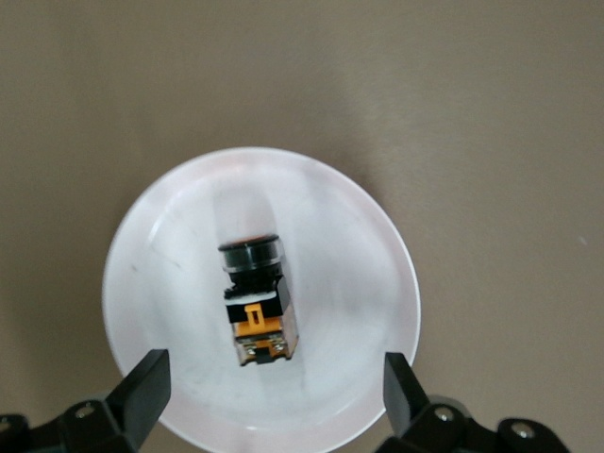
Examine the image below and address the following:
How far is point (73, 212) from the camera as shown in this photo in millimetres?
236

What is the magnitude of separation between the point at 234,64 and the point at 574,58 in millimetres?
184

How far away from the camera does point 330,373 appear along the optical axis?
222 millimetres

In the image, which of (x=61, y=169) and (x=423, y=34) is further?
(x=61, y=169)

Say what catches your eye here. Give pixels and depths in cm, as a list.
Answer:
- plate (368, 284): 21.1 cm
- switch (257, 300): 18.8 cm

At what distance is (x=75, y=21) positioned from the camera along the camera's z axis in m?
0.221

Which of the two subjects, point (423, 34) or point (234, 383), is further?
point (234, 383)

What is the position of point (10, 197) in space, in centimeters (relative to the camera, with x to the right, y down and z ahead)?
(-19.5, -2.0, 24.0)

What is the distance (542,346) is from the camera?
0.208 m

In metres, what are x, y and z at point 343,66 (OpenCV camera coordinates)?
(0.022, -0.091, 0.205)

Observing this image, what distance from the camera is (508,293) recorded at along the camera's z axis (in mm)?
207

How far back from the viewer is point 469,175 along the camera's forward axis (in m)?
0.203

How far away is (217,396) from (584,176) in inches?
9.86

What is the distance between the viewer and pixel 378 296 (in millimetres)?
211

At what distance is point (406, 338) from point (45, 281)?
9.29 inches

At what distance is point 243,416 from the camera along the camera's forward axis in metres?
0.230

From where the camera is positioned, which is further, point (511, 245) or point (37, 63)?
point (37, 63)

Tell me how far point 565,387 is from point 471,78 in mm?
183
